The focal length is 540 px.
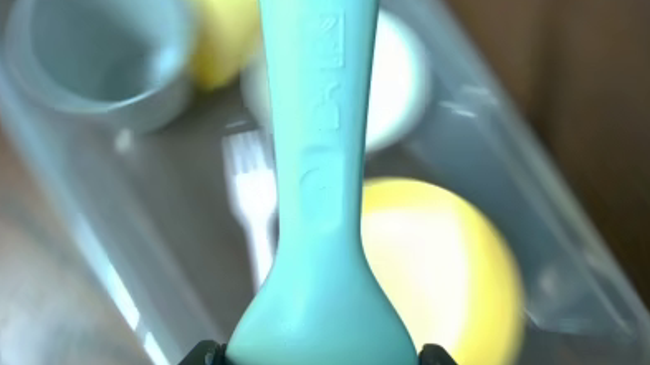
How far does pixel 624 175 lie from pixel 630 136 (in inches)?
1.08

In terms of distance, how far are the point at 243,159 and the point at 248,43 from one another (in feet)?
0.24

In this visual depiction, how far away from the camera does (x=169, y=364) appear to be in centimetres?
30.3

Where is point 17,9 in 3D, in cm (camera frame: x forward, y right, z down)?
(23.7, -13.8, -7.8)

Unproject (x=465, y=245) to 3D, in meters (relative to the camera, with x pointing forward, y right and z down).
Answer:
(0.259, 0.067, 0.030)

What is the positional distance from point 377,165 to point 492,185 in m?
0.07

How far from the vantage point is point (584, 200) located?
347mm

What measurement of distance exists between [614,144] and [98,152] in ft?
1.07

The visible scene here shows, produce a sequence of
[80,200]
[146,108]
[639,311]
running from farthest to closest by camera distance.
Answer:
[639,311] → [80,200] → [146,108]

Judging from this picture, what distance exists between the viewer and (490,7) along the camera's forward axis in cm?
36.1

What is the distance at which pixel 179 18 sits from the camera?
9.83 inches

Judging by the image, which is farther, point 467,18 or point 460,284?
point 467,18

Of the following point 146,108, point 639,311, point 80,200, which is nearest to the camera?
point 146,108

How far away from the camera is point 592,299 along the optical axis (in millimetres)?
337

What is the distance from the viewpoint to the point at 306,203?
7.6 centimetres

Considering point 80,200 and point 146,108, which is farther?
point 80,200

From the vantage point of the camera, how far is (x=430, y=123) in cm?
34.4

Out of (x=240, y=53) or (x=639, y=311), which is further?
(x=639, y=311)

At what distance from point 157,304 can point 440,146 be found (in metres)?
0.20

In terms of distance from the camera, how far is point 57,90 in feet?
0.79

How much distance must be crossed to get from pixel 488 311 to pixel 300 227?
211 millimetres

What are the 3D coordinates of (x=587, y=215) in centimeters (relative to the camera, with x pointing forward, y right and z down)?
(34.6, 16.8, 2.1)

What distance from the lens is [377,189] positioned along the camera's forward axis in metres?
0.27
